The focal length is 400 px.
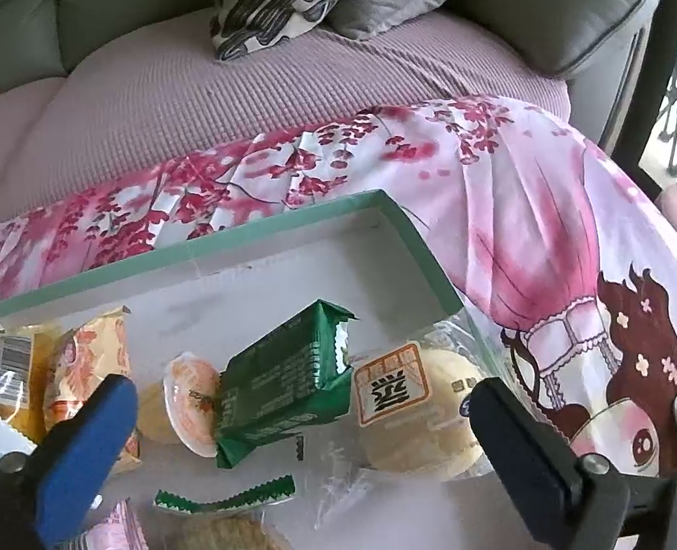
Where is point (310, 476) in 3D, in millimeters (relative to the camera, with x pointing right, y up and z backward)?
(-11, -93, -169)

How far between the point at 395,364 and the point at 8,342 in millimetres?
205

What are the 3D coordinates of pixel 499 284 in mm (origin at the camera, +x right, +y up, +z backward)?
(98, -6, -230)

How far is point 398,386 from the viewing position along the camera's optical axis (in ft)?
0.47

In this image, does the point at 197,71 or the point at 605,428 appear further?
the point at 197,71

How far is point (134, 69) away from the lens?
18.01 inches

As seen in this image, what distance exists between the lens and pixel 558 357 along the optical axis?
195 mm

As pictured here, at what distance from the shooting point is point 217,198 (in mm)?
289

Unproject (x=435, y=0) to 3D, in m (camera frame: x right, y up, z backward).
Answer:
(0.140, 0.365, -0.435)

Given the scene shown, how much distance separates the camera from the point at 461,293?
0.23m

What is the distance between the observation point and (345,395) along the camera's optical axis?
0.14 metres

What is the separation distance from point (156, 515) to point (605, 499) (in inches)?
6.89

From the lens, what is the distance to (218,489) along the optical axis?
0.17 metres

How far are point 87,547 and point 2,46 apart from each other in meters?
1.03

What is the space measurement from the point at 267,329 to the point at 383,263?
7.9cm

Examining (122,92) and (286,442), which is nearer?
(286,442)

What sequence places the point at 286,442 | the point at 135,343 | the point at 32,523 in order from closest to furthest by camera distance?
the point at 32,523 < the point at 286,442 < the point at 135,343

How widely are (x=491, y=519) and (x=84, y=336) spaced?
216 mm

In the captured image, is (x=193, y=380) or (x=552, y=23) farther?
(x=552, y=23)

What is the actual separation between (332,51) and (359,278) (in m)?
0.32

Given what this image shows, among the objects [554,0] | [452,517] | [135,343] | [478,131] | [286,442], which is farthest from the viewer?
[554,0]

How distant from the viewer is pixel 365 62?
1.336ft

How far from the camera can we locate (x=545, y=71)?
431 mm
